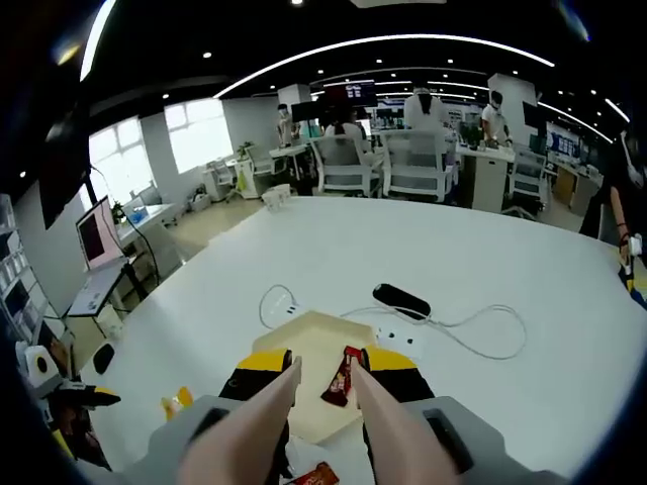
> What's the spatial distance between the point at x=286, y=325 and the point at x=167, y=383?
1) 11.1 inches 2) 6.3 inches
1
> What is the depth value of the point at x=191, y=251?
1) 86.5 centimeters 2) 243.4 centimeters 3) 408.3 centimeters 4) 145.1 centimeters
2
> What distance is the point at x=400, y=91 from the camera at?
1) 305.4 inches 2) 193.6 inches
2
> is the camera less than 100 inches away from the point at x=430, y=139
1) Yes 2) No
1
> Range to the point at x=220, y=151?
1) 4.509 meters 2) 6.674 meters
1
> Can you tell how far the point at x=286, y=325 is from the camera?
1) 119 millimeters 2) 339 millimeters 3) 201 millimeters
2
